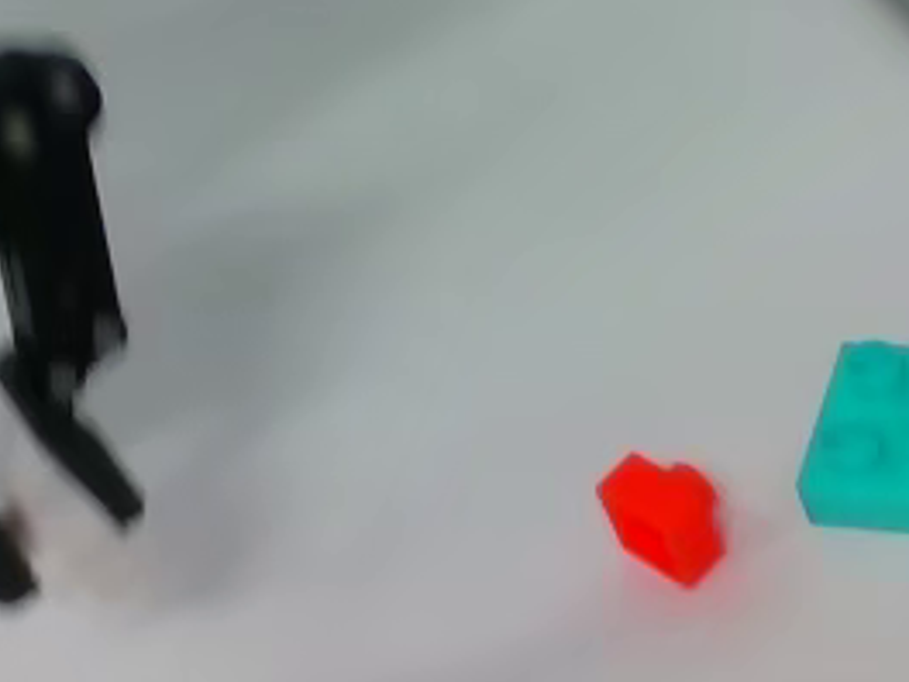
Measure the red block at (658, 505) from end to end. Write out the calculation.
Physical size: about 2.1 cm
Edges: (618, 465), (713, 560)
Size in pixels = sqrt((713 - 618)^2 + (560 - 465)^2) = 134 px
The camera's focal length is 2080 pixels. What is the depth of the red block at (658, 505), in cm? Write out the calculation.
Distance = focal length * physical size / size in pixels = 2080 * 2.1 / 134 = 32.6 cm
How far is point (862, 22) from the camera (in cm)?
42.5
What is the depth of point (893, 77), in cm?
40.9
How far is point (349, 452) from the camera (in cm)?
39.1
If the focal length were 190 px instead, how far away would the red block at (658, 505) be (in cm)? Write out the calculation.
Distance = focal length * physical size / size in pixels = 190 * 2.1 / 134 = 3.0 cm
